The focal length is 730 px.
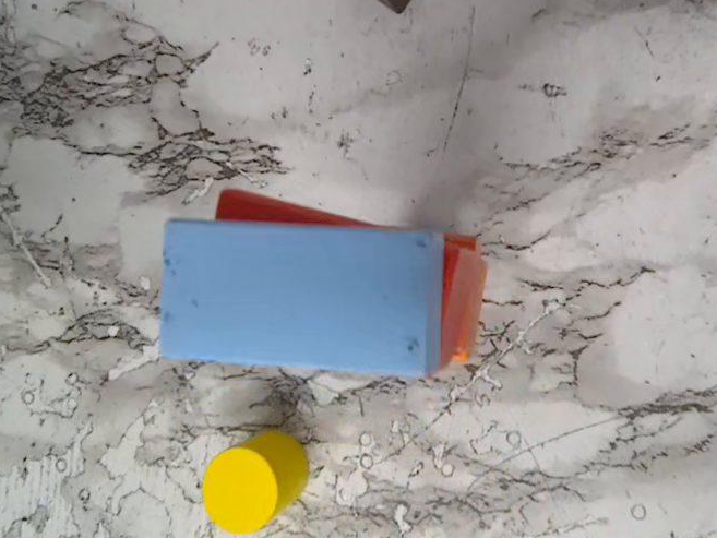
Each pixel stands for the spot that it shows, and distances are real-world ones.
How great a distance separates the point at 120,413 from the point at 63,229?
0.08 metres

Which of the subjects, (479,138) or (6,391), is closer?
(479,138)

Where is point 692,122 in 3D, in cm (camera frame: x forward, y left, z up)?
(25.7, -12.6, 5.2)

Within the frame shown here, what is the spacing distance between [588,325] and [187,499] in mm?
179

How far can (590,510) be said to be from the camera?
27.0 cm

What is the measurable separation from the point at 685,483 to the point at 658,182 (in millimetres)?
107

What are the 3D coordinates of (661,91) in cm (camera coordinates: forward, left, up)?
(26.1, -11.6, 6.3)

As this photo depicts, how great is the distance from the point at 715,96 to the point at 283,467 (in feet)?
0.68

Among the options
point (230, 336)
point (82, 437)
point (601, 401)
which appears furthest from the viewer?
point (82, 437)

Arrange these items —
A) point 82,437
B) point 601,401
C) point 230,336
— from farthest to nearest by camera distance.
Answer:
point 82,437, point 601,401, point 230,336

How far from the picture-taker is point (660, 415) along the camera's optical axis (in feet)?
0.86

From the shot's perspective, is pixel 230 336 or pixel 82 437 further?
pixel 82 437

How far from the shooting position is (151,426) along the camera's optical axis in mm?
327

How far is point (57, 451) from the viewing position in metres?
0.34

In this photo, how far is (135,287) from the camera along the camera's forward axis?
32.9cm

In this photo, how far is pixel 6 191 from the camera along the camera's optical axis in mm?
347

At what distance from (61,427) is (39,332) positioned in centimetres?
3.9

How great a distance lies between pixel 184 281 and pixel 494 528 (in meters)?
0.17

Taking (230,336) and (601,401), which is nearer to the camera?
(230,336)

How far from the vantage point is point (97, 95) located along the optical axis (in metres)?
0.33

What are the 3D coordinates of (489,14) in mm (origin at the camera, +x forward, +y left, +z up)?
(281, -53, 94)

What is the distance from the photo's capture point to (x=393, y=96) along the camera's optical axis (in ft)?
0.96

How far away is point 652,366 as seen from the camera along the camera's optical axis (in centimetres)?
26.2
